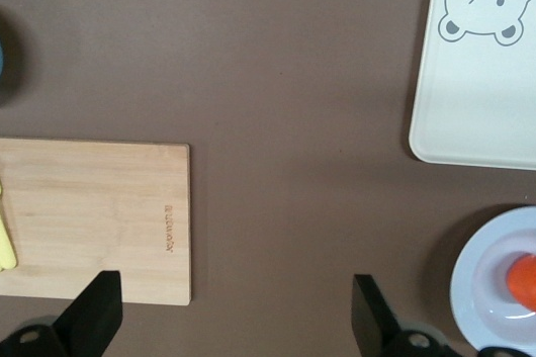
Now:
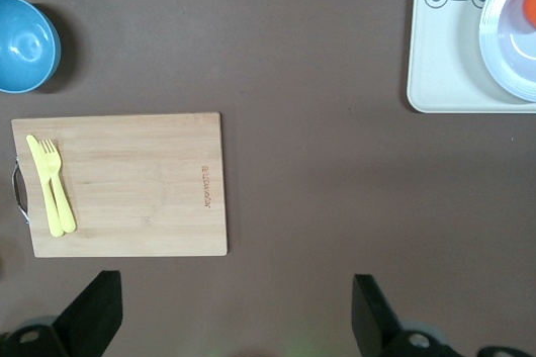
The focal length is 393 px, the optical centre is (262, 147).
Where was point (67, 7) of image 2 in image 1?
[13, 9]
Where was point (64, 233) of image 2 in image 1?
[2, 269]
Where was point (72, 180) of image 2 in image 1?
[13, 210]
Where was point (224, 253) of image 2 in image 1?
[186, 303]
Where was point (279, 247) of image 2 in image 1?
[250, 299]
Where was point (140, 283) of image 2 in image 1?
hidden
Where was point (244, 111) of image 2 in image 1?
[217, 146]
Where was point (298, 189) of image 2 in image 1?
[276, 238]
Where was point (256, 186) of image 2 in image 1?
[227, 231]
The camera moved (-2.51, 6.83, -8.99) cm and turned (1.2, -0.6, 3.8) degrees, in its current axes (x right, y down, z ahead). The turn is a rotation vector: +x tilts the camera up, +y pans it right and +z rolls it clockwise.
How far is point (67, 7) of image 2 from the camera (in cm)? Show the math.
Same point in image 1: (13, 9)
Lens distortion: small
With the camera's turn undone = (13, 9) rotated by (-1.2, 0.6, -3.8) degrees = (12, 35)
Disparity in x = 12 − 67 = -55 px
Pixels from centre = 12 − 262 = -250 px
Depth = (focal length × move right − pixels from centre × move ahead) ÷ disparity = (393 × (-2.51) − (-250) × (-8.99)) ÷ (-55) = (-986.43 − 2247.5) ÷ (-55) = -3233.93 ÷ (-55) = 58.8 cm
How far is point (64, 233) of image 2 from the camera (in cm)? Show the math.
Same point in image 1: (2, 269)
Lens distortion: small
With the camera's turn undone = (2, 269) rotated by (-1.2, 0.6, -3.8) degrees = (15, 294)
Disparity in y = 294 − 233 = 61 px
Pixels from centre = 294 − 147 = 147 px
Depth = (focal length × move down − pixels from centre × move ahead) ÷ disparity = (393 × 6.83 − 147 × (-8.99)) ÷ 61 = (2684.19 − (-1321.53)) ÷ 61 = 4005.72 ÷ 61 = 65.7 cm
